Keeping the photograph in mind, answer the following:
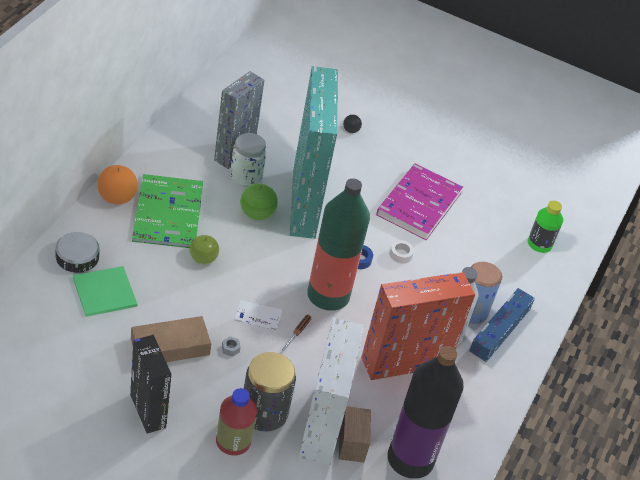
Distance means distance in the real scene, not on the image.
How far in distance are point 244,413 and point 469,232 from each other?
0.775 m

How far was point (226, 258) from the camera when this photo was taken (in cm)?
254.0

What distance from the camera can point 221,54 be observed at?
2.980 metres

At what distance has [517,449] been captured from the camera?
3.206m

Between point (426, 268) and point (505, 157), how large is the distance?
16.82 inches

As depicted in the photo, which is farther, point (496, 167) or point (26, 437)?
point (496, 167)

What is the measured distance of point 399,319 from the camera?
2257mm

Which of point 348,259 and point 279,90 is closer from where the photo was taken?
point 348,259

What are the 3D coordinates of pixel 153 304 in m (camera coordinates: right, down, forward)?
(-0.325, 0.126, 2.430)

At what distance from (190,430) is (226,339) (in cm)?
21.0

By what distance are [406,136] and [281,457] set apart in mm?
942

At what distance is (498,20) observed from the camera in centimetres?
318.0

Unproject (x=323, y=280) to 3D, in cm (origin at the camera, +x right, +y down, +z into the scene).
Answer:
(0.7, 7.9, 242.8)

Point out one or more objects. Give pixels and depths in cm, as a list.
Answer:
- jar [248, 159]: 263.2 cm
- ball [352, 123]: 282.9 cm

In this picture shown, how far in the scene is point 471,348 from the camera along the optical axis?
245.4 centimetres

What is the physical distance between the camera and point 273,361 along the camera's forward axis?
2210mm

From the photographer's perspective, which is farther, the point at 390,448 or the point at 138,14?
the point at 138,14

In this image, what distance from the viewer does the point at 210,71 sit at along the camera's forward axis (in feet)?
9.638
